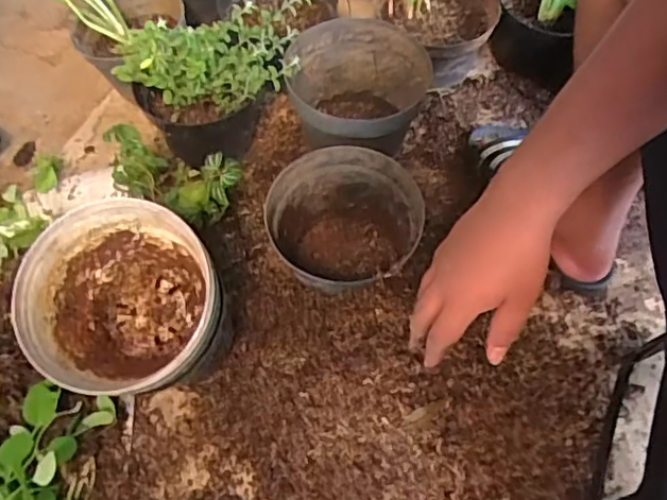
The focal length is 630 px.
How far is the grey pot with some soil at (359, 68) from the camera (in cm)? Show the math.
Opposite edges: (285, 80), (432, 79)
True size ≈ 19.7 cm
Size in pixels = √((432 − 285)² + (80 − 79)²) = 147 px
Distance = focal length × true size ÷ size in pixels = 630 × 19.7 ÷ 147 = 84.4 cm
